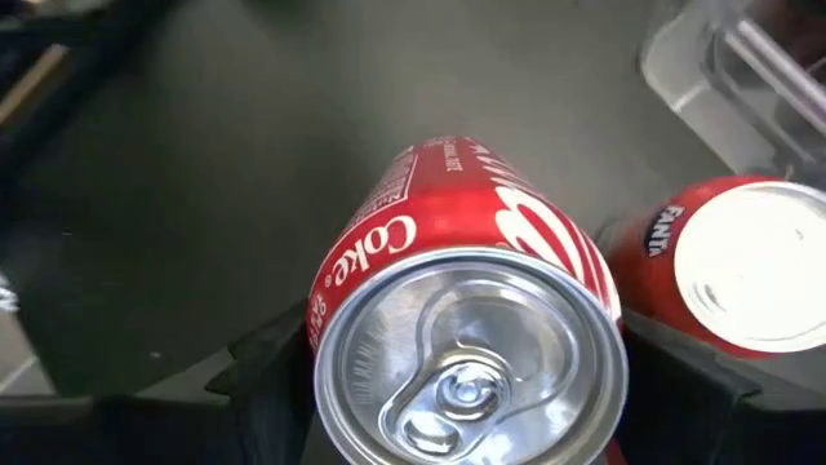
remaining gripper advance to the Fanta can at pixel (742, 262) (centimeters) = 2.9
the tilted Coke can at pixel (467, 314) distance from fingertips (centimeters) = 3.9
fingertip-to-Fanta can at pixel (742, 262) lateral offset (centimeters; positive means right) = 9.7
